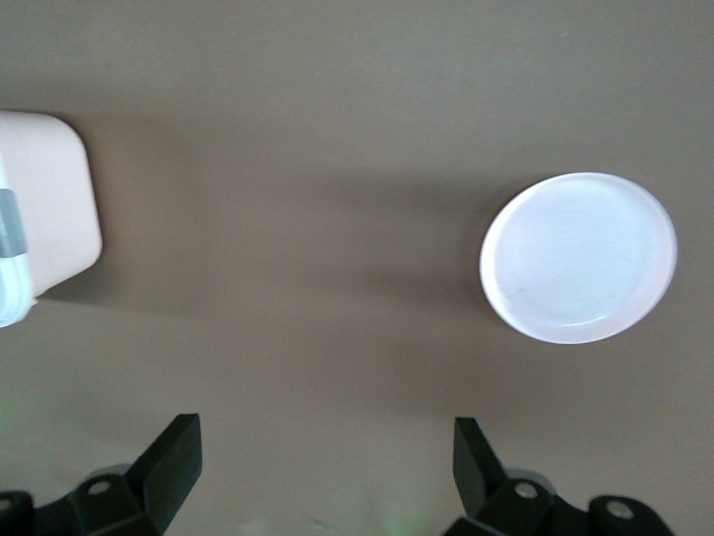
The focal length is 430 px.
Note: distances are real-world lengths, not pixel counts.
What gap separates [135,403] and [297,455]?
10.30 inches

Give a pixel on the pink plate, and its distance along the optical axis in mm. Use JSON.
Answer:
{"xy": [577, 258], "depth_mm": 457}

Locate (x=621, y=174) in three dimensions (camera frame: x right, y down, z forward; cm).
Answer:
(26.1, -9.5, 42.6)

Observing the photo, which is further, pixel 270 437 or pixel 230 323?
pixel 270 437

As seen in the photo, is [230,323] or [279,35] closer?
[279,35]

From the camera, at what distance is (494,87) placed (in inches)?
16.70

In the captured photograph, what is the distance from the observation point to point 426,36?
0.422 meters

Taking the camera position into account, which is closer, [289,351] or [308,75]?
[308,75]

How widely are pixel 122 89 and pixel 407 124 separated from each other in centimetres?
33.7

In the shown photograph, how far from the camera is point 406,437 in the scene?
575 millimetres

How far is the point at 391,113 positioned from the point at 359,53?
2.65 inches

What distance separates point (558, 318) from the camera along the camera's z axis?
47.9 cm

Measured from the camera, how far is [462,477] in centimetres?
13.5

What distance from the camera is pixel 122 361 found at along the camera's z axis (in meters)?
0.632

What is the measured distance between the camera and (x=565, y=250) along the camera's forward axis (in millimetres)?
456

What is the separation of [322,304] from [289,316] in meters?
0.050

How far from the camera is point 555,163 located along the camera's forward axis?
0.435 meters

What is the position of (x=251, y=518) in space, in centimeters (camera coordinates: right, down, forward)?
(-17.3, 39.7, 68.3)
